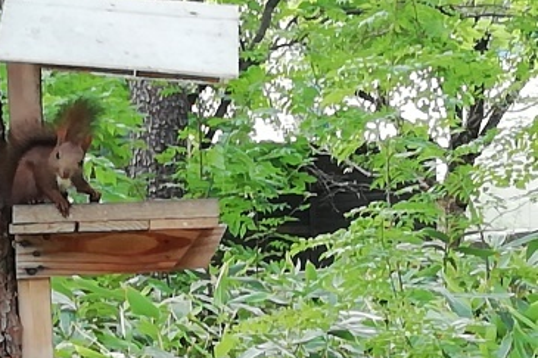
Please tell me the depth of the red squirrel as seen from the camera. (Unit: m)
Estimated at 1.97 m.
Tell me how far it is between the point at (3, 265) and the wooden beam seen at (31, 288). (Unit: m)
0.06 m
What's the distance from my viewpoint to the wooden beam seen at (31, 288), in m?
Maybe 2.01 m.
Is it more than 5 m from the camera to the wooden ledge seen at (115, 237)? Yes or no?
No
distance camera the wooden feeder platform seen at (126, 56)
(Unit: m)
It's about 1.92 m away.
